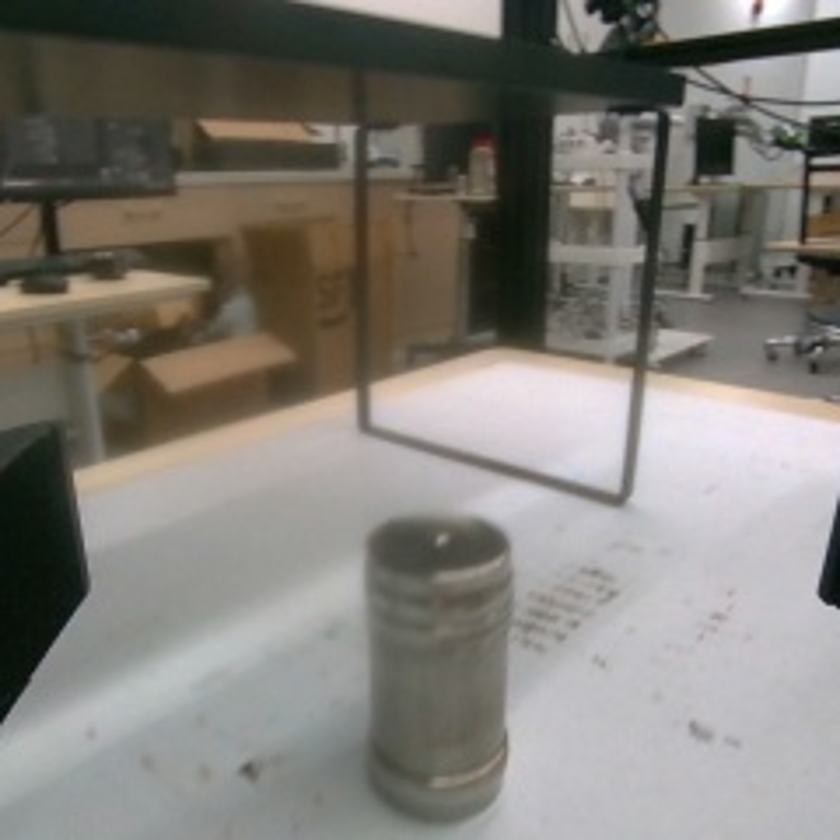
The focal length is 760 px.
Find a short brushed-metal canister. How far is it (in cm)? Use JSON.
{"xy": [439, 568], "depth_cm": 19.4}
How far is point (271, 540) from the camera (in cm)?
38.3
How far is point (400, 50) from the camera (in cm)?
22.4
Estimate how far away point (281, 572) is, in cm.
35.2
